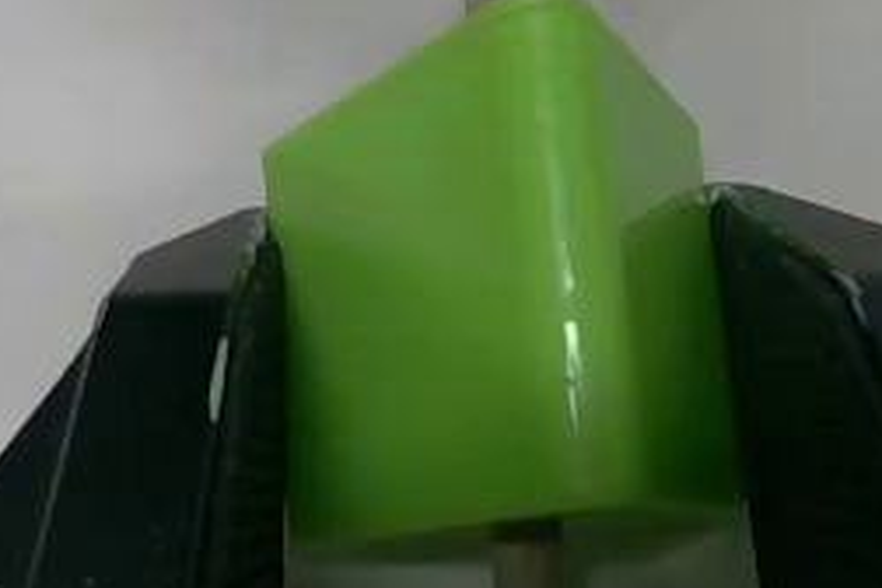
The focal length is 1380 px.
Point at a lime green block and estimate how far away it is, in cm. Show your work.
Pixel: (488, 218)
Edges: (471, 20), (516, 515)
Size in pixels = sqrt((516 - 471)^2 + (515 - 20)^2) = 497 px
Real size: about 2.9 cm
Distance = focal length * real size / size in pixels = 1380 * 2.9 / 497 = 8.1 cm
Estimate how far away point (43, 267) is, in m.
0.106
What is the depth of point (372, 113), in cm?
9.0
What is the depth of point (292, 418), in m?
0.091
